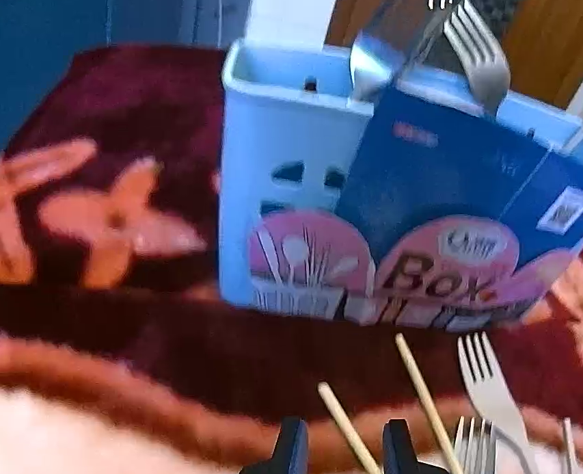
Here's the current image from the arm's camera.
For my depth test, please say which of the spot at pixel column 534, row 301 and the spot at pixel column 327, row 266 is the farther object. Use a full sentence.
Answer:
As for the spot at pixel column 534, row 301 and the spot at pixel column 327, row 266, the farther away is the spot at pixel column 534, row 301.
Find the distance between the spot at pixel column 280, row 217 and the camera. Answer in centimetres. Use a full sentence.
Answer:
The range from the camera to the spot at pixel column 280, row 217 is 16.1 cm.
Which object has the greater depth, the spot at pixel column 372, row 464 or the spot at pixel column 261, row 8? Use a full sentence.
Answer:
Between the spot at pixel column 372, row 464 and the spot at pixel column 261, row 8, the more distant from the lens is the spot at pixel column 261, row 8.
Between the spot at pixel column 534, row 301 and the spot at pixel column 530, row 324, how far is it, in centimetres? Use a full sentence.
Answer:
Going straight from the spot at pixel column 530, row 324 to the spot at pixel column 534, row 301 covers 1.8 cm.
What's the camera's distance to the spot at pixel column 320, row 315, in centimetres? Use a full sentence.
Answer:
The distance between the lens and the spot at pixel column 320, row 315 is 20.2 cm.
